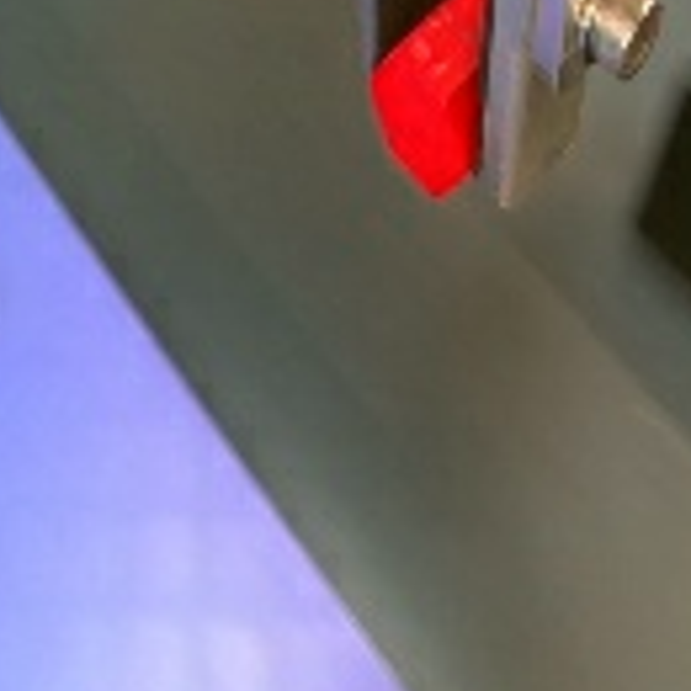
| Euclidean distance the surface at (624,337) to the surface at (411,496) | 2.6 inches |
| the surface at (7,305) ↔ the surface at (358,518) distance | 3.5 inches |
| the surface at (571,279) distance to camera | 8.8 inches |
| range to the surface at (7,305) | 6.7 inches |
| proximity winner the surface at (199,544) vs the surface at (231,93) | the surface at (199,544) |
| the surface at (358,518) camera distance | 8.2 inches |
| distance between the surface at (199,544) and the surface at (231,93) | 5.0 inches |
